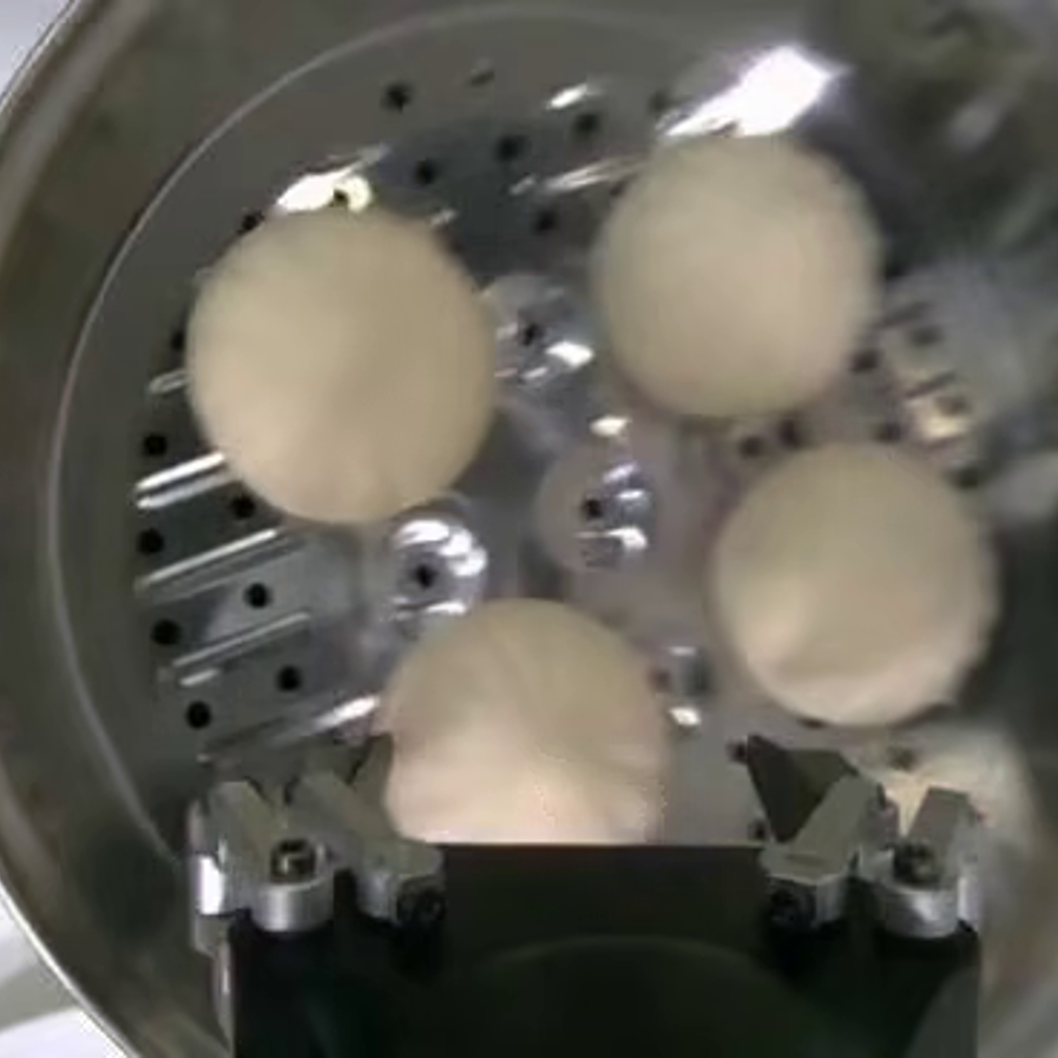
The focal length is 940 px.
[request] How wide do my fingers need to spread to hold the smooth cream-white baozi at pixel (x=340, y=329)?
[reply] Roughly 6.9cm.
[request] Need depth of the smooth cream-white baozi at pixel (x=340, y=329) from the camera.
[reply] Depth: 20.4cm.
